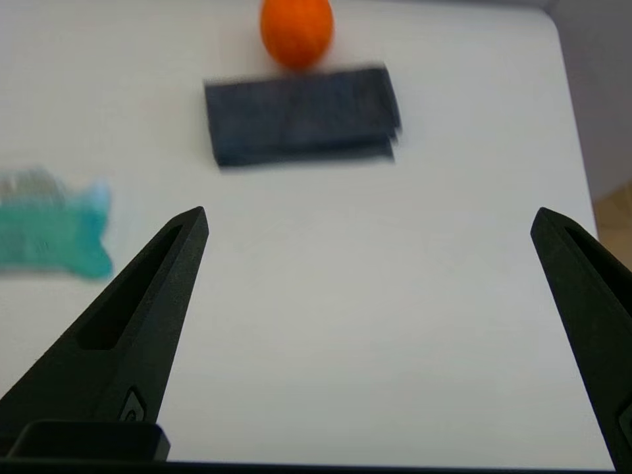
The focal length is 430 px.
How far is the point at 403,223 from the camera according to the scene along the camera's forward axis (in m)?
0.41

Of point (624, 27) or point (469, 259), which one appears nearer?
point (469, 259)

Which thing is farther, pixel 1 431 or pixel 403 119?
pixel 403 119

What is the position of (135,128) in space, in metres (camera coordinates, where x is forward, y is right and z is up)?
(0.432, -0.181, 0.109)

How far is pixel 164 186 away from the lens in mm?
412

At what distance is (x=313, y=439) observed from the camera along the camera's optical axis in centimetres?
34.3

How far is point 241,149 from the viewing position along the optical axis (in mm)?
411

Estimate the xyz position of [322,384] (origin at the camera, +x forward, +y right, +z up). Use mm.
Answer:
(359, 6, -125)

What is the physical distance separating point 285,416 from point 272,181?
0.708ft

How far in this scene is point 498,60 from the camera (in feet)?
1.62

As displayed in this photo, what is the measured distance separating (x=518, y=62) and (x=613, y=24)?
150mm

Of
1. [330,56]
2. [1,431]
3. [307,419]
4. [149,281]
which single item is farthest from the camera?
[330,56]

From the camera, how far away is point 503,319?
0.39m

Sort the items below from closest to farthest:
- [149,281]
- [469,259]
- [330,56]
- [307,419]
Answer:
1. [149,281]
2. [307,419]
3. [469,259]
4. [330,56]

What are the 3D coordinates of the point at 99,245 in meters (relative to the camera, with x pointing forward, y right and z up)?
(0.383, -0.192, -0.008)

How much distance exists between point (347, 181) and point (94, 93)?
0.903ft

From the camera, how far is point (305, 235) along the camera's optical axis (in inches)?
15.93

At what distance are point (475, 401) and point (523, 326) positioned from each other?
85mm

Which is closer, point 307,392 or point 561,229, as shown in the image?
point 561,229

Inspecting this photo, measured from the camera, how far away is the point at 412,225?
0.41 meters

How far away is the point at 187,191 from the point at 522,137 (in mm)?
360

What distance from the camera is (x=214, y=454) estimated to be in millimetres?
335

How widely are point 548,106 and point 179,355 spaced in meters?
0.47
